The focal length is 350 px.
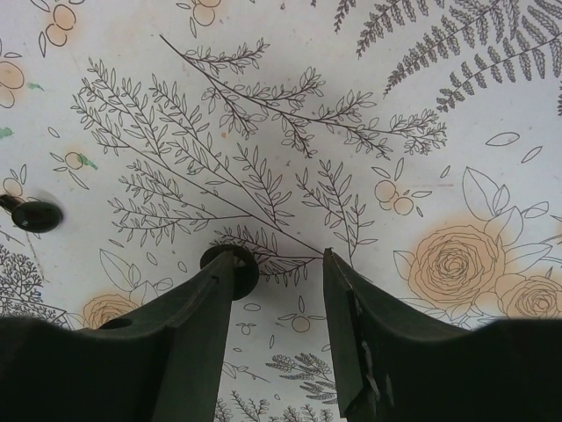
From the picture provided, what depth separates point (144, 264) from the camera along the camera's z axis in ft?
0.556

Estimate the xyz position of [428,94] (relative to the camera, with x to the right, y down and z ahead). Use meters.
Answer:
(0.058, -0.047, 0.134)

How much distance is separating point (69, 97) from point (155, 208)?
0.060 meters

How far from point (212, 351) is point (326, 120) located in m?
0.096

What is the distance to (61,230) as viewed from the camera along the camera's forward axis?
0.168 meters

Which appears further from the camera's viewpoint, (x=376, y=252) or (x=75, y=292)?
(x=75, y=292)

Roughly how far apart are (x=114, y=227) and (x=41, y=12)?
9.3 cm

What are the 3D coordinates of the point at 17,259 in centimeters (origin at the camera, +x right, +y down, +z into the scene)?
(-13.6, 2.3, 17.6)

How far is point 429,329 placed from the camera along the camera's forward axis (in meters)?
0.068

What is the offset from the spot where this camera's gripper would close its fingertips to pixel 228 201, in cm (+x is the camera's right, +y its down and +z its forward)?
(-2.2, -2.5, 0.6)

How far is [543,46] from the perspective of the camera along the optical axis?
0.126 meters

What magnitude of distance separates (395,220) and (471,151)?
0.134ft

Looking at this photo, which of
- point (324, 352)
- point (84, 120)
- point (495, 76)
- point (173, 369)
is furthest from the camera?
point (324, 352)

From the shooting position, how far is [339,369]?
108 millimetres

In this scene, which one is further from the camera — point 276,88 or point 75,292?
point 75,292

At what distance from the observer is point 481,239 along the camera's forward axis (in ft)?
0.491

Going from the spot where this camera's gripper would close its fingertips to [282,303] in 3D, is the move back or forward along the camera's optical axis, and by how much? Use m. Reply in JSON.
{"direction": "forward", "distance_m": 0.020}

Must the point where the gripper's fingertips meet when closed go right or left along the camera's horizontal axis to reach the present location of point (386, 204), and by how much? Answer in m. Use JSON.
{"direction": "right", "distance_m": 0.047}

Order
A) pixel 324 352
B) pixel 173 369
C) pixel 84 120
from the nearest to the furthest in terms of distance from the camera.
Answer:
pixel 173 369 < pixel 84 120 < pixel 324 352

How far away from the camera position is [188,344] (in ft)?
0.253

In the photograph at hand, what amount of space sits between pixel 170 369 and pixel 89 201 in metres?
0.125

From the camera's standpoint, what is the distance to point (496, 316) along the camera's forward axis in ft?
0.525

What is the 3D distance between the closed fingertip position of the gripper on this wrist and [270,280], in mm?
21

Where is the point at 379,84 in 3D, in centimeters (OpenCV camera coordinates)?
(3.9, -5.1, 13.5)

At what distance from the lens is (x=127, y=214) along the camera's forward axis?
162mm

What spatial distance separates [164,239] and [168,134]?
49mm

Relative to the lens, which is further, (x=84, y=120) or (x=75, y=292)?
(x=75, y=292)
